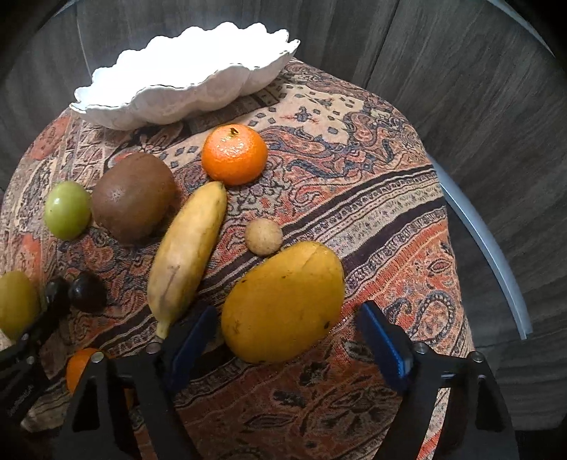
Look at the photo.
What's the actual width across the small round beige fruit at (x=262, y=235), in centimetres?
2.2 cm
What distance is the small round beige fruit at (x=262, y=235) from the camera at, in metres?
0.123 m
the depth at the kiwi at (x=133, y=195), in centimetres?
9.8 cm
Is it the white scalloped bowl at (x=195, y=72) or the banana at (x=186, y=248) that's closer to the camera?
The banana
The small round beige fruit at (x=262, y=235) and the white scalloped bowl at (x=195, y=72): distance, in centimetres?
29.2 cm
